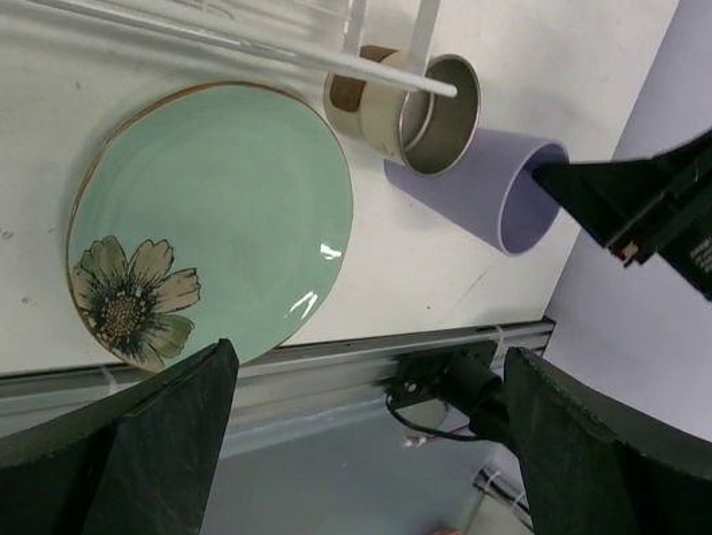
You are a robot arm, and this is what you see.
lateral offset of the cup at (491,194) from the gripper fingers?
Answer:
About 7.2 centimetres to the right, I think.
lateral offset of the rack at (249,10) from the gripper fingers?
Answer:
About 7.9 centimetres to the left, I think.
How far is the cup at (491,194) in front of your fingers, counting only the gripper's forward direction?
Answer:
About 19.5 centimetres.
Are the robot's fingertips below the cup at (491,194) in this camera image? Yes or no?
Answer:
Yes.
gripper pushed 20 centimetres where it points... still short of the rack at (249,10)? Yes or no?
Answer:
Yes.
